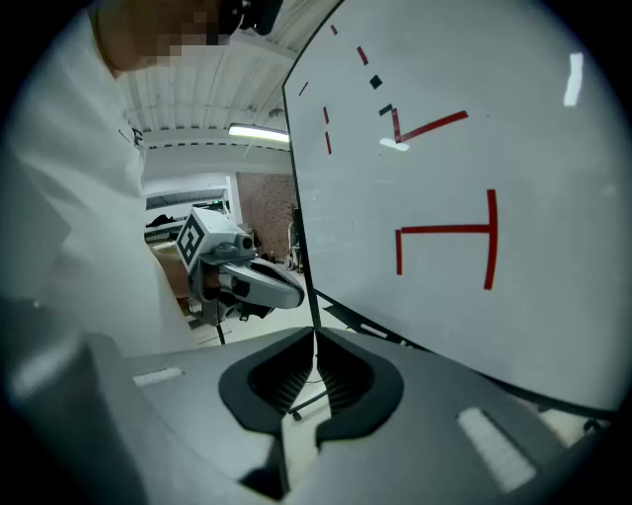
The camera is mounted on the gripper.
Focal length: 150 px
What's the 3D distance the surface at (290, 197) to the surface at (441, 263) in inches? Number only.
139.1

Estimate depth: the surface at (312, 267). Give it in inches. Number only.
22.3

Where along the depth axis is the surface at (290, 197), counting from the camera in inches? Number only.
132.5

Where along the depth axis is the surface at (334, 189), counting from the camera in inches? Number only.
14.1

